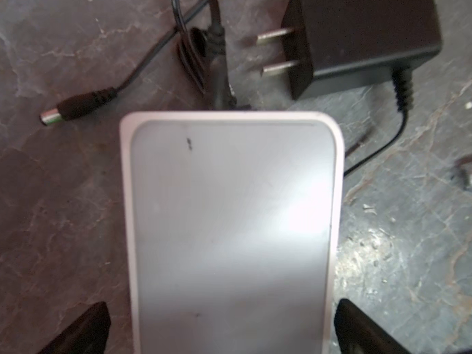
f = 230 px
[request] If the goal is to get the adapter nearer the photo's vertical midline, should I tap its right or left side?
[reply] right
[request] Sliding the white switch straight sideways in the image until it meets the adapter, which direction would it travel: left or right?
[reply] right
